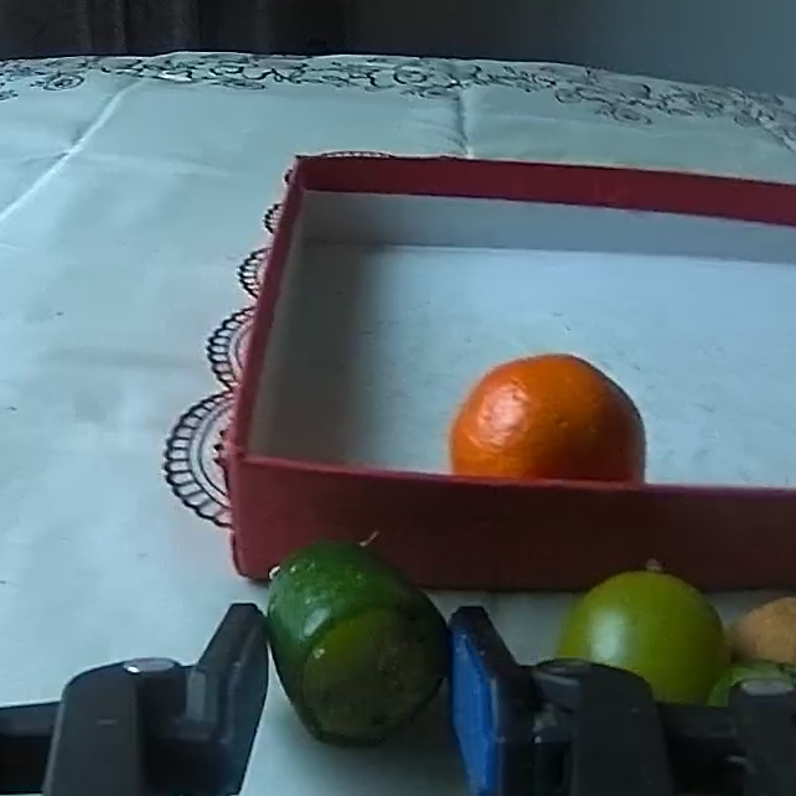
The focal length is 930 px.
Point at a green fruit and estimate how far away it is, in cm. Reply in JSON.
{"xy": [356, 641], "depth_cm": 14.2}
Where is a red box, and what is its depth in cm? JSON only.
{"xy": [748, 310], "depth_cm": 32.0}
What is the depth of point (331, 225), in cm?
34.7
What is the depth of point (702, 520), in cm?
18.6
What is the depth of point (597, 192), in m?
0.34
